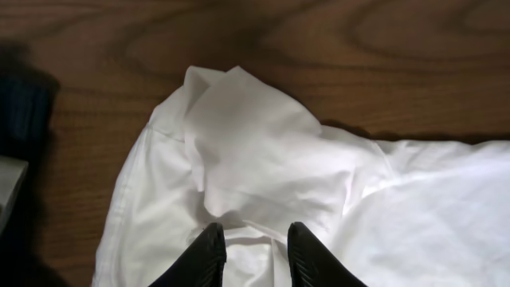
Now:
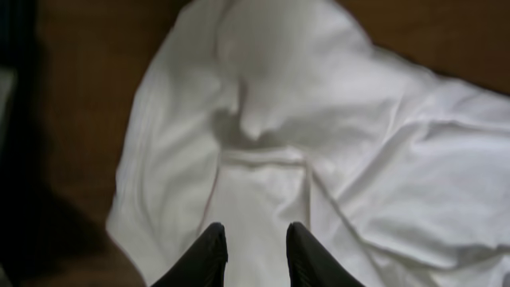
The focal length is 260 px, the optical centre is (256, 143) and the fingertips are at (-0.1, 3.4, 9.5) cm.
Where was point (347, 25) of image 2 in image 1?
[297, 110]
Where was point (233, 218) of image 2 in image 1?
out of view
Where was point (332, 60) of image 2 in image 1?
[286, 140]
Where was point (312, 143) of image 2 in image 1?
[272, 219]
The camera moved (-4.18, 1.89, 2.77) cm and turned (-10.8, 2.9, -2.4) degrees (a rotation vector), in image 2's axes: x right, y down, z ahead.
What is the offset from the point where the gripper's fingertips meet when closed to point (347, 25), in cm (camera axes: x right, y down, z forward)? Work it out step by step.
In image 1: (297, 110)
Lens distortion: small
With the camera's turn undone = (297, 110) rotated by (10.8, -2.9, 2.4) degrees = (287, 60)
Parallax in x = 287 - 347 = -60 px
Pixels from centre = 287 - 256 = 31 px
Depth = (focal length * move right - pixels from centre * move ahead) / parallax = (260 * (-4.18) - 31 * 2.77) / (-60) = (-1086.8 - 85.87) / (-60) = -1172.67 / (-60) = 19.5 cm
Right of the camera ~ 6.9 cm
Down from the camera ~ -9.0 cm
From the fingertips = (right, down, depth) - fingertips = (6.9, -9.0, 19.5) - (-0.1, 3.4, 9.5) = (7.0, -12.4, 10.0) cm
Between the fingers? no
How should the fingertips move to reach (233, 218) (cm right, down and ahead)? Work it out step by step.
In image 1: out of view, so can't triangulate
Estimated depth ~ 19.1 cm
Right of the camera = (x - centre x) * depth / focal length = (233 - 256) * 19.1 / 260 = -1.7 cm
Down from the camera = (y - centre y) * depth / focal length = (218 - 143) * 19.1 / 260 = 5.5 cm
From the fingertips = (right, down, depth) - fingertips = (-1.7, 5.5, 19.1) - (-0.1, 3.4, 9.5) = (-1.6, 2.1, 9.6) cm
Between the fingers? no
